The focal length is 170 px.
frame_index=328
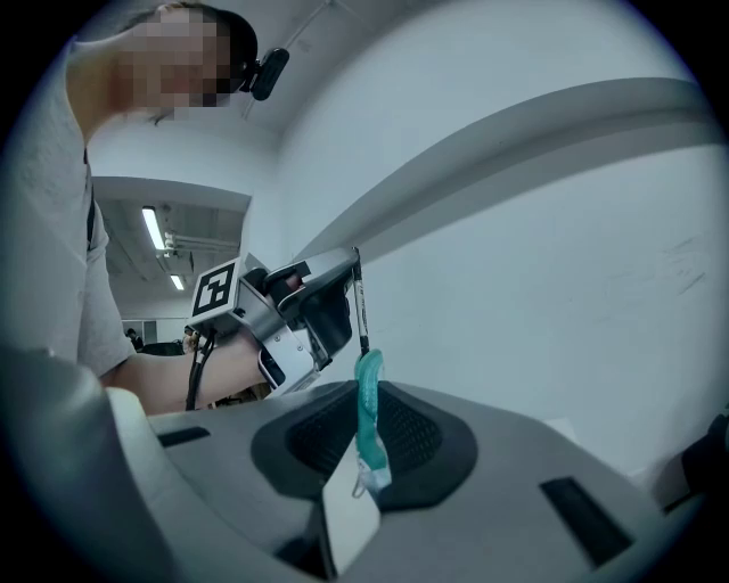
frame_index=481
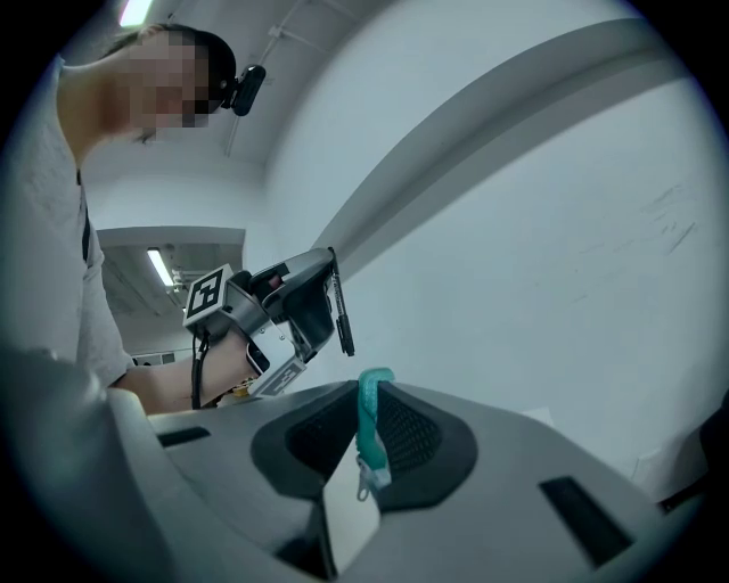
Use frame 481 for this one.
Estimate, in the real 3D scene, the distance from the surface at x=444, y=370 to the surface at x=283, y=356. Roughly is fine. 20 inches
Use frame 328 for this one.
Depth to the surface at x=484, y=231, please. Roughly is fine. 17 inches
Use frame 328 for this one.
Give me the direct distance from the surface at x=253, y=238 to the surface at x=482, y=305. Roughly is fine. 49 inches
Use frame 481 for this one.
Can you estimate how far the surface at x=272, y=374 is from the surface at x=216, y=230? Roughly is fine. 62 inches
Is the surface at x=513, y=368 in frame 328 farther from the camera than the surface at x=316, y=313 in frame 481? yes
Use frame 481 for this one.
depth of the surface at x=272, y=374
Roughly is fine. 6 inches
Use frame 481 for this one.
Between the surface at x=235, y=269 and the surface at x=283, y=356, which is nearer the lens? the surface at x=283, y=356
